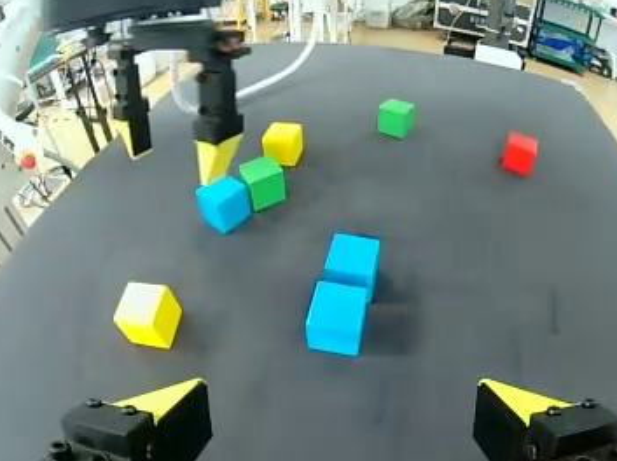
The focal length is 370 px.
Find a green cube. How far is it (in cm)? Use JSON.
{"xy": [264, 177], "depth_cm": 27.9}
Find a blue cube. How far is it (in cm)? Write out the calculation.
Pixel: (338, 308)
Edge pixels: (330, 351), (341, 285)
Size in the image = sqrt((341 - 330)^2 + (351 - 285)^2) = 67 px
Real size ≈ 3.8 cm
Distance from the camera = focal length * real size / size in the image = 370 * 3.8 / 67 = 21.0 cm
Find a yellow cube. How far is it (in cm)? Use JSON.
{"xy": [147, 313], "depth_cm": 19.1}
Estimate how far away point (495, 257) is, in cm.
26.9
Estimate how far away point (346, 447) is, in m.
0.176
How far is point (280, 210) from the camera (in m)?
0.297
